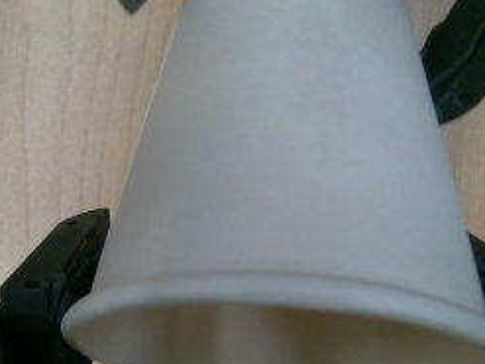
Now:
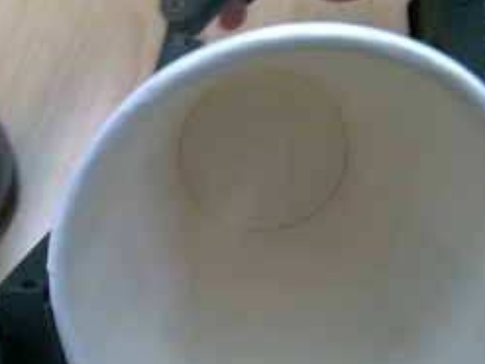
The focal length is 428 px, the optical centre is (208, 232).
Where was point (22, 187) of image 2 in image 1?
out of view
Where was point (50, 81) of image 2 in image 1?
out of view
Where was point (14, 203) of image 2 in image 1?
out of view
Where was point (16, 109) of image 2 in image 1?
out of view
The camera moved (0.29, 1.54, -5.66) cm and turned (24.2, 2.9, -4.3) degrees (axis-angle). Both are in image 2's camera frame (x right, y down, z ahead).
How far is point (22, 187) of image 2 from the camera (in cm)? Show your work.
Match in image 1: out of view, so can't triangulate
Depth by eye ≈ 21.7 cm
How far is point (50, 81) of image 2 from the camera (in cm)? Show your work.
Match in image 1: out of view, so can't triangulate
Depth by eye ≈ 24.6 cm
